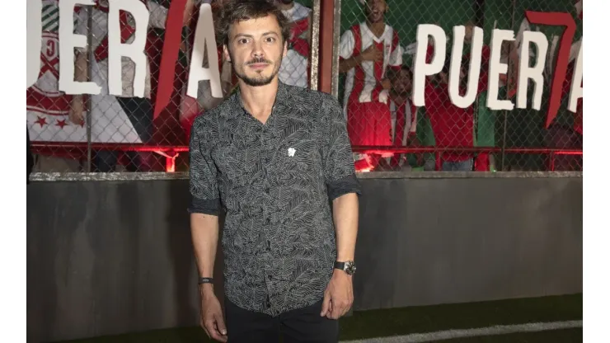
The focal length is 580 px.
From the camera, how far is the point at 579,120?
6.07 metres

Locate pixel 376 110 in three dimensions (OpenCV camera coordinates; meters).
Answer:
(0.68, -0.58, 5.54)

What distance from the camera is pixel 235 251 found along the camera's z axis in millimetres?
2205

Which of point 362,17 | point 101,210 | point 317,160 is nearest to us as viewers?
point 317,160

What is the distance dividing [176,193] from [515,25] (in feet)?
14.1

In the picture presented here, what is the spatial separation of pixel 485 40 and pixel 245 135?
4774 millimetres

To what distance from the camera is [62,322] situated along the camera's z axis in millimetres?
4074

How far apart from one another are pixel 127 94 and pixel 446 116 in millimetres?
3238

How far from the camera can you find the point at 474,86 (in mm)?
5105

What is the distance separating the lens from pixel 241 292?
2193 millimetres

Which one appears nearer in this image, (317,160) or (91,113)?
(317,160)

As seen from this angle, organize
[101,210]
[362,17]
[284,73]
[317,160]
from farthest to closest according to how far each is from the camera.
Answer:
1. [362,17]
2. [284,73]
3. [101,210]
4. [317,160]

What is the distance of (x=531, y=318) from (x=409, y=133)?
2255 millimetres

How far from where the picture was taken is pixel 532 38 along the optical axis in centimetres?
524

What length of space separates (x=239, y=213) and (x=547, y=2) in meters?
5.14

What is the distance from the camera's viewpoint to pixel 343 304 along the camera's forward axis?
6.97 feet

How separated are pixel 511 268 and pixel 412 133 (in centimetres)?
173

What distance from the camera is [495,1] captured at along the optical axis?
6.15 m

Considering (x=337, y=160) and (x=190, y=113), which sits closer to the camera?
(x=337, y=160)

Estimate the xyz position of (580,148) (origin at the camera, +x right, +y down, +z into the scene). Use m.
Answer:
(2.96, -0.25, 6.18)

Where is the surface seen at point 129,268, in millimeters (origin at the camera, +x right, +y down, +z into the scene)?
(-1290, 710, 4230)

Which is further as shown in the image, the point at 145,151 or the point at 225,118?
the point at 145,151

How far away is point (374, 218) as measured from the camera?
15.9ft
